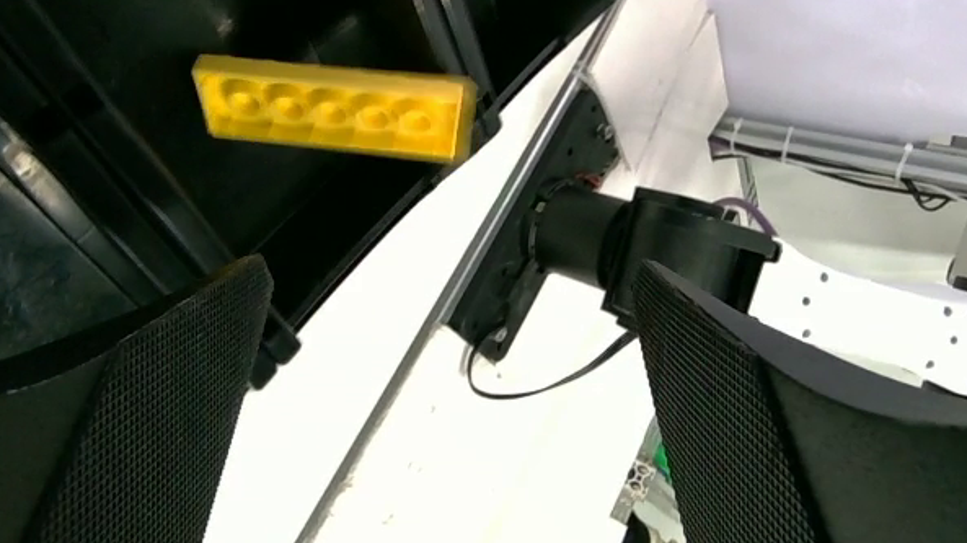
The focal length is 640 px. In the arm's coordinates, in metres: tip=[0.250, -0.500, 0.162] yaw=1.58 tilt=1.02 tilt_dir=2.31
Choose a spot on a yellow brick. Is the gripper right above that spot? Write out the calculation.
Yellow brick: at (380, 113)
Going straight down, the gripper lands at: (160, 167)
Error right in the image ~ 0.036 m
Error up in the image ~ 0.026 m
Image right, in the arm's axes = (cos(yaw), sin(yaw)) = (cos(1.58), sin(1.58)) = (-0.009, 1.000)
Image up, in the arm's axes = (-sin(yaw), cos(yaw)) = (-1.000, -0.009)
Move = error right * image right + error up * image up = 0.036 * (-0.009, 1.000) + 0.026 * (-1.000, -0.009) = (-0.026, 0.036) m
Goal = tip + move = (0.250, -0.500) + (-0.026, 0.036) = (0.224, -0.464) m
Length of the move = sqrt((-0.026)**2 + 0.036**2) = 0.044 m
Lined up (within 0.02 m)? 0.044 >= 0.02, so no
